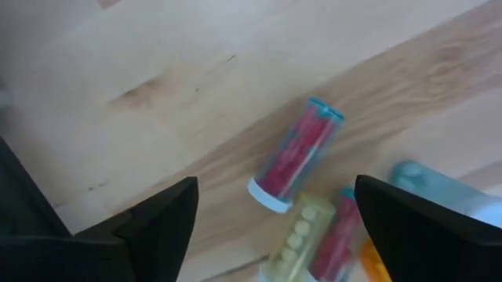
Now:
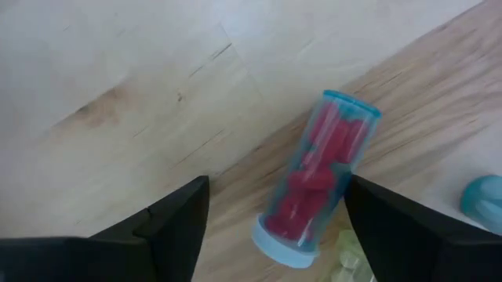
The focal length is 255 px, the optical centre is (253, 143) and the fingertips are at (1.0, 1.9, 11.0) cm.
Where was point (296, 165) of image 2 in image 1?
[283, 147]
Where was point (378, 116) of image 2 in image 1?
[341, 118]
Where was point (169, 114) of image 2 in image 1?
[188, 101]
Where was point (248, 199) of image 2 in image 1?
[241, 164]
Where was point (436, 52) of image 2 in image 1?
[376, 71]
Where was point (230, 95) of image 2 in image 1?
[233, 89]
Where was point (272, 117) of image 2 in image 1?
[262, 107]
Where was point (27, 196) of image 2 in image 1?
[84, 152]
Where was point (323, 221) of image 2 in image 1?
[297, 185]
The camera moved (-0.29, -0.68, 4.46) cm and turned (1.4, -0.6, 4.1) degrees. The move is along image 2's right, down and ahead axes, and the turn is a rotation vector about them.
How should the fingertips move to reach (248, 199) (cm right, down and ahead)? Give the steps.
Same point in image 1: (241, 164)
Lens distortion: small
Without the rotation = (241, 164) rotated by (-1.4, 0.6, -4.1) degrees = (245, 171)
Parallax in y = 171 - 199 = -28 px
Pixels from centre = 171 - 143 = 28 px
Depth = (focal length · move down - pixels from centre · move ahead) / parallax = (255 · (-0.68) - 28 · 4.46) / (-28) = (-173.4 - 124.88) / (-28) = -298.28 / (-28) = 10.7 cm
Right of the camera = (x - centre x) · depth / focal length = (248 - 253) · 10.7 / 255 = -0.2 cm
Down from the camera = (y - centre y) · depth / focal length = (199 - 143) · 10.7 / 255 = 2.3 cm
Offset = (right, down, depth) - fingertips = (-0.2, 2.3, 10.7) - (1.0, 1.9, 11.0) = (-1.2, 0.4, -0.3) cm
Between the fingers? yes
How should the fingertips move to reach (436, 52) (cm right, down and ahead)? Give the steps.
Same point in image 1: (376, 71)
Lens distortion: small
Without the rotation = (376, 71) rotated by (-1.4, 0.6, -4.1) degrees = (373, 69)
Parallax in x = 373 - 436 = -63 px
Pixels from centre = 373 - 253 = 120 px
Depth = (focal length · move right - pixels from centre · move ahead) / parallax = (255 · (-0.29) - 120 · 4.46) / (-63) = (-73.95 - 535.2) / (-63) = -609.15 / (-63) = 9.7 cm
Right of the camera = (x - centre x) · depth / focal length = (436 - 253) · 9.7 / 255 = 7.0 cm
Down from the camera = (y - centre y) · depth / focal length = (52 - 143) · 9.7 / 255 = -3.5 cm
Offset = (right, down, depth) - fingertips = (7.0, -3.5, 9.7) - (1.0, 1.9, 11.0) = (6.0, -5.4, -1.3) cm
Between the fingers? no
